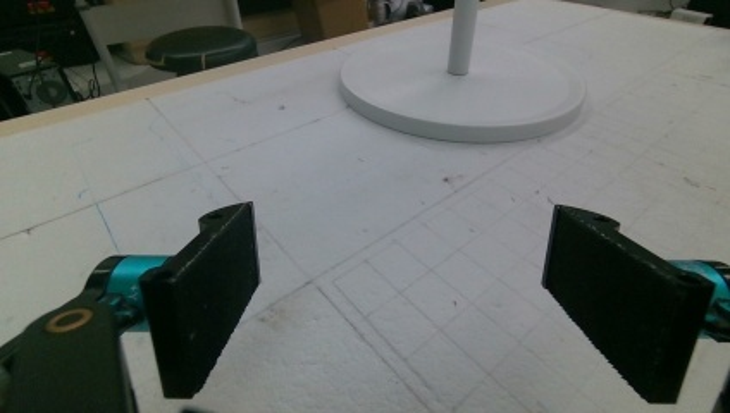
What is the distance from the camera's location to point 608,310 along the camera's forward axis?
79 mm

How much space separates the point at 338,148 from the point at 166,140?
0.13 m

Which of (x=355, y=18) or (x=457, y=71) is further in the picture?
(x=355, y=18)

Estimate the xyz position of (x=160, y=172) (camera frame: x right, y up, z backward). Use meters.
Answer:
(-0.131, 0.022, -0.238)

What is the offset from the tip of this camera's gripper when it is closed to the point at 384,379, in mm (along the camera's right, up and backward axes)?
(-2, -55, -22)

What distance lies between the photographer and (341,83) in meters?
0.32

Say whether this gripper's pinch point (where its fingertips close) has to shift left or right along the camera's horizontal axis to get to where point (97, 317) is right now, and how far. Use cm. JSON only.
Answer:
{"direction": "left", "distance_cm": 5.3}

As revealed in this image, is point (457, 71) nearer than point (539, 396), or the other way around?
point (539, 396)

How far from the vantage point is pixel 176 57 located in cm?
101.0

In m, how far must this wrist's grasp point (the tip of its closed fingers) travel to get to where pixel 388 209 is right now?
0.10

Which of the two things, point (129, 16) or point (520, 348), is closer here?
point (520, 348)

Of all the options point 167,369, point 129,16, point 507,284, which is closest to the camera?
point 167,369

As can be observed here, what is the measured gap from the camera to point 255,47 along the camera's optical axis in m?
1.13

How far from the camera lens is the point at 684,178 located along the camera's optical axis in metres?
0.23

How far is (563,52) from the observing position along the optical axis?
15.92 inches

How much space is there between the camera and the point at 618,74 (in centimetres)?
35.5

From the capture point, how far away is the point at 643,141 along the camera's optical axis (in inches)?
10.19

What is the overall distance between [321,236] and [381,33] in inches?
15.44

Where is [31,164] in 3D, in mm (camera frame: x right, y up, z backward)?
(-221, 28, -246)

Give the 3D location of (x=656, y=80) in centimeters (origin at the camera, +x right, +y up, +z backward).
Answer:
(27.1, 11.8, -34.4)

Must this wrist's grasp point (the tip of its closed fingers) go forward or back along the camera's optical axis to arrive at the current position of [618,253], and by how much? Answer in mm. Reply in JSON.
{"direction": "back", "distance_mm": 37}

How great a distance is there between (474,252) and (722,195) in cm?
15.7

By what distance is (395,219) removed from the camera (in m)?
0.20

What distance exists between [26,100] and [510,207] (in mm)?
1605

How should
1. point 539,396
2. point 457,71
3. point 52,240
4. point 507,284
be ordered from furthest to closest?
point 457,71 > point 52,240 > point 507,284 > point 539,396

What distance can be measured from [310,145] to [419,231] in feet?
0.36
